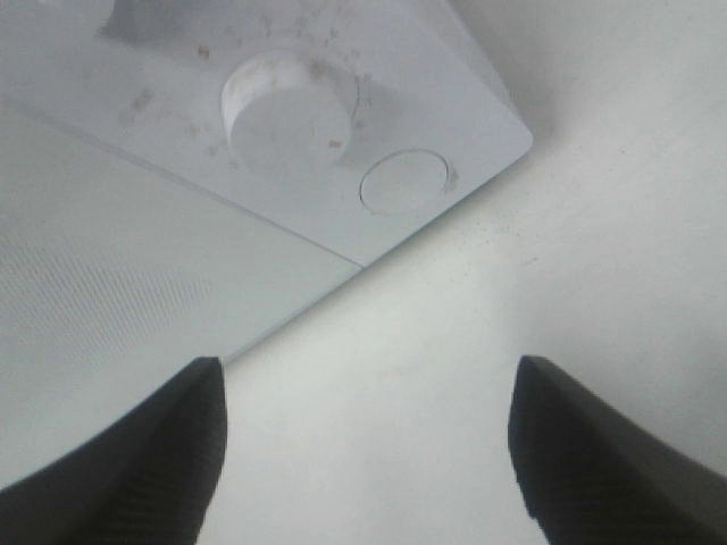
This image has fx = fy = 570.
Comparing how far point (59, 367) and the round button at (403, 183) are from the camera, the farther is point (59, 367).
Judging by eye, point (348, 292) is 28 centimetres from the camera.
Point (130, 445) sits 8 centimetres from the camera.
The camera sees point (575, 151) at a depth of 23 centimetres.
Of point (615, 388) and point (225, 233), the camera is farther from point (225, 233).
The round button at (403, 183) and point (130, 445) sit about 15 centimetres from each other.
